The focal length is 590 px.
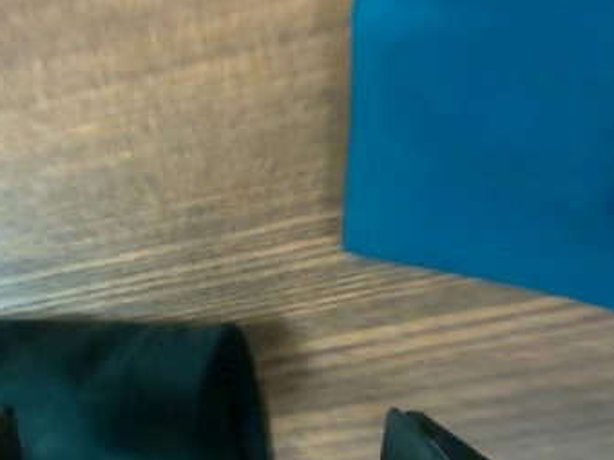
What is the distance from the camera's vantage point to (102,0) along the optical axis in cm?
14.9

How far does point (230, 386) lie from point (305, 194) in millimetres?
47

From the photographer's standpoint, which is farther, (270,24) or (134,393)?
(270,24)

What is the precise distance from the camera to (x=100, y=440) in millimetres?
125

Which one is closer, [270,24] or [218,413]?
[218,413]

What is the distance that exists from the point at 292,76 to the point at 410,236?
0.160 feet

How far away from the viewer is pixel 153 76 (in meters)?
0.145

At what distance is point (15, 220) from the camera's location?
136mm

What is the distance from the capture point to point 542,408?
133mm

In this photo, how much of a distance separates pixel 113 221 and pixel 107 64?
0.042 meters

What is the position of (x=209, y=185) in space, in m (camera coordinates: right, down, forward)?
(-0.024, -0.011, 0.140)

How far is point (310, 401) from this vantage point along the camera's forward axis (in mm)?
131

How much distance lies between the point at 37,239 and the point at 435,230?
3.65 inches

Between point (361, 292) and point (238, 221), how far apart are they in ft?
0.106

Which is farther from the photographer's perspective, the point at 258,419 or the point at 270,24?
the point at 270,24

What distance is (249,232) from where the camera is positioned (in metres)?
0.138

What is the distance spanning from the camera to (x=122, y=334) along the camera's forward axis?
0.429 feet

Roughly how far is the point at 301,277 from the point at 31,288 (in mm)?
64

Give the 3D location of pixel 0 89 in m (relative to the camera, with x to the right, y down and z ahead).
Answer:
(-0.080, -0.037, 0.143)

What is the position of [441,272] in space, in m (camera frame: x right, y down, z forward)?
(0.029, 0.009, 0.137)

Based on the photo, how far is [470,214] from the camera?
0.438ft
